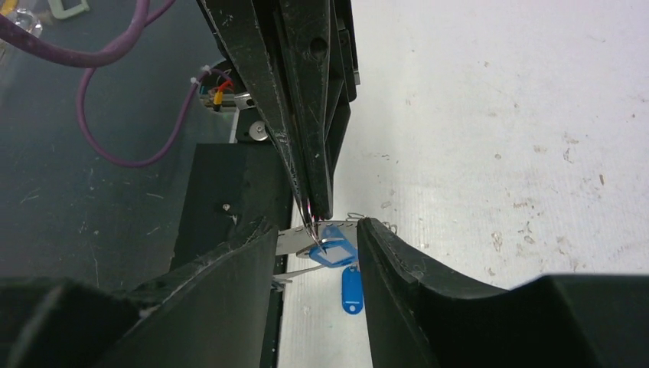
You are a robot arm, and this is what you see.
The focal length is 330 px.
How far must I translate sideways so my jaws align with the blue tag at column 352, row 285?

Around 1.4 in to the right.

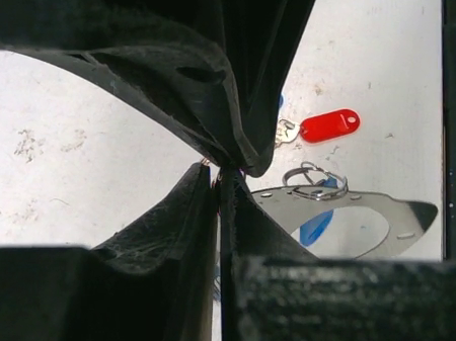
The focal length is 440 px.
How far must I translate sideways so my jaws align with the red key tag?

Around 3.0 in to the right.

